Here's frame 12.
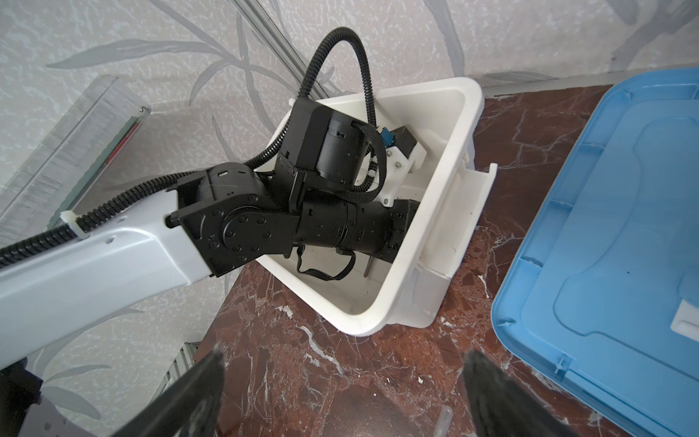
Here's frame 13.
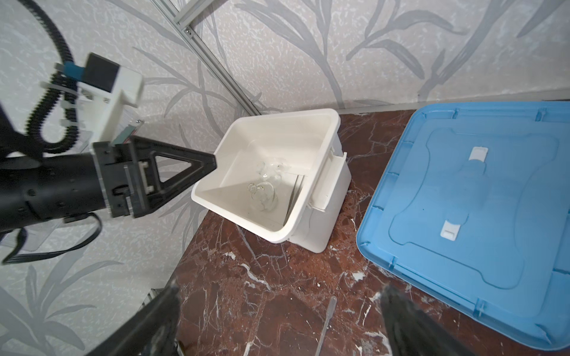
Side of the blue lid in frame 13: right.
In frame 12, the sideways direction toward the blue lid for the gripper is right.
